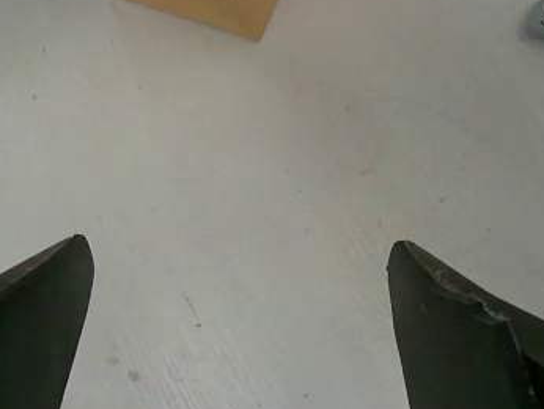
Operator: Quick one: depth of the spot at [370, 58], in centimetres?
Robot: It's roughly 37.7 centimetres from the lens.
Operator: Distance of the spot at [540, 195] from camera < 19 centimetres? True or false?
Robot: false
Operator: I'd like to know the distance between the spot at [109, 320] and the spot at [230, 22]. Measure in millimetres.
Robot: That's roughly 194 millimetres.
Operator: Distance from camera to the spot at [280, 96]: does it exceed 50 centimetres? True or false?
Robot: false
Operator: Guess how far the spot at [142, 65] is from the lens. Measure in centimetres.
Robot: I'd say 39.5 centimetres.
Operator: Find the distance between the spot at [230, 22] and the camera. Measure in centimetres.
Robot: Roughly 37.4 centimetres from the viewpoint.
